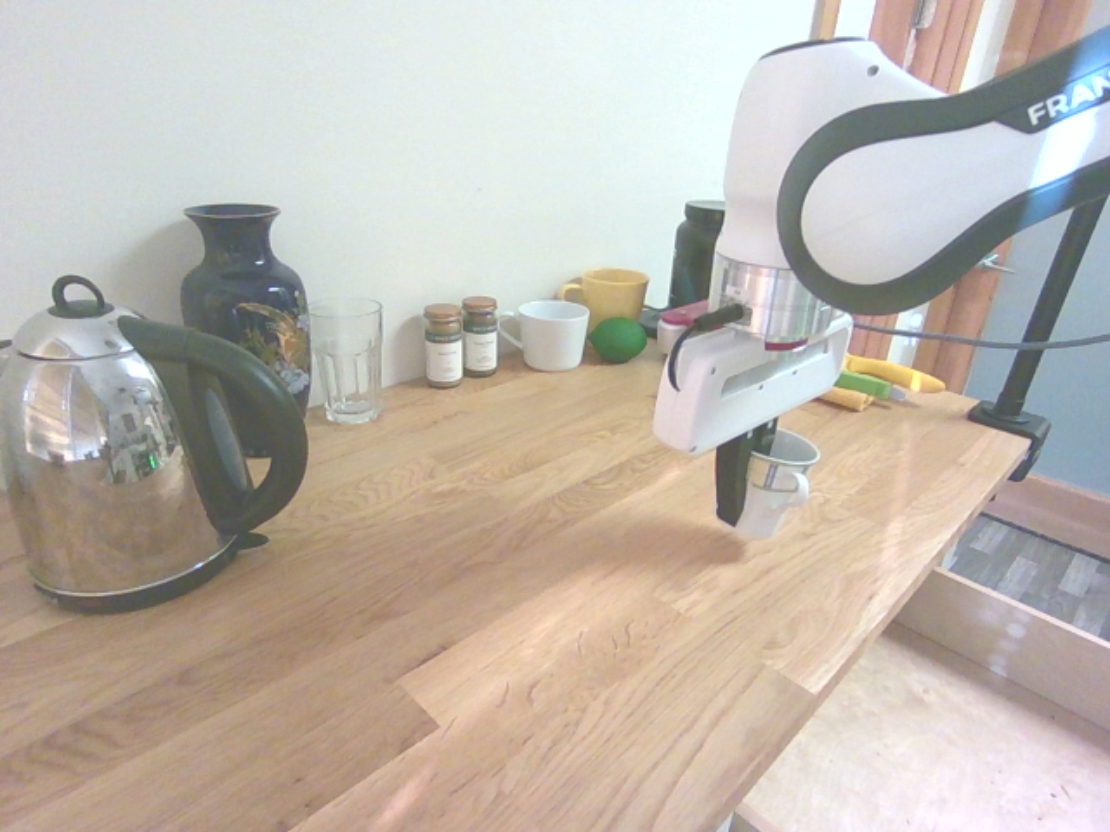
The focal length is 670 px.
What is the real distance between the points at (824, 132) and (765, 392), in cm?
21.0
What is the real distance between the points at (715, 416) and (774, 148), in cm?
17.4
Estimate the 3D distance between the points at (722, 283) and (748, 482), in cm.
17.2
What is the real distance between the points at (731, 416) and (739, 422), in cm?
1.4
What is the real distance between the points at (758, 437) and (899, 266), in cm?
23.9
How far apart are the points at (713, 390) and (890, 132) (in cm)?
19.2
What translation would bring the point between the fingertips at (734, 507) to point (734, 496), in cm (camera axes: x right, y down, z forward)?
-0.5, -1.1, -2.1
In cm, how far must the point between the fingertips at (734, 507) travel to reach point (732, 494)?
2.4
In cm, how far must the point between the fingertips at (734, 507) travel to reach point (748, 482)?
3.4
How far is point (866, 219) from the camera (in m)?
0.311
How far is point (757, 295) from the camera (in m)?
0.450
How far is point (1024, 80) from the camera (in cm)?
27.5
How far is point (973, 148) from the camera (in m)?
0.287
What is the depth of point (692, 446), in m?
0.463
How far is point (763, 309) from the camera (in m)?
0.452
